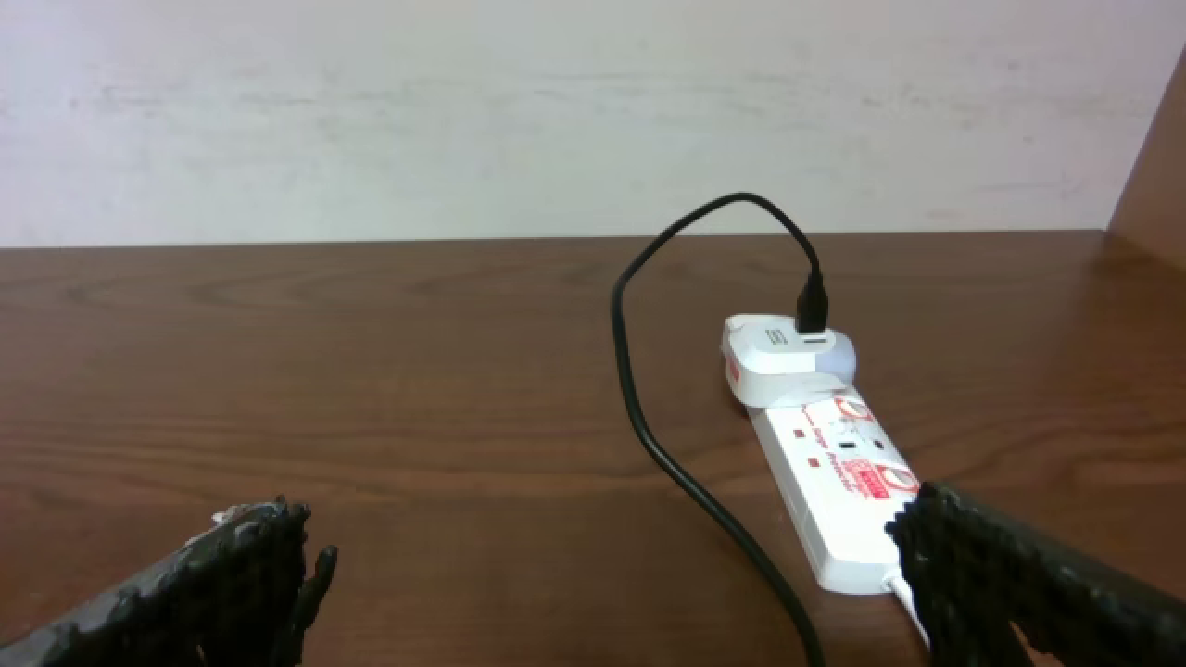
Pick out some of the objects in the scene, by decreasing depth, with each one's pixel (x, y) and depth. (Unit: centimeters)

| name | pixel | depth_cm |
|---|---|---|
| black USB cable | [812, 302] | 34.3 |
| white plug adapter | [840, 477] | 29.3 |
| white power strip | [840, 478] | 29.2 |

